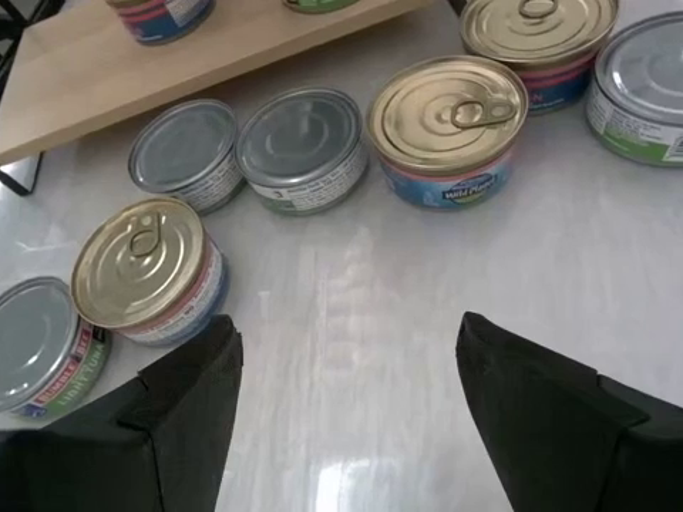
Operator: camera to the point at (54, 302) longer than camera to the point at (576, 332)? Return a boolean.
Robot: true
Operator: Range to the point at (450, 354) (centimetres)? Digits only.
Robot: 24.4
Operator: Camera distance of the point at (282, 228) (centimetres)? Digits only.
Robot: 31.1
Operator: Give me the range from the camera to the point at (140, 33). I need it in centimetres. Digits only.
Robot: 36.4
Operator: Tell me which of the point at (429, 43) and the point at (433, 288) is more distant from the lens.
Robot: point at (429, 43)
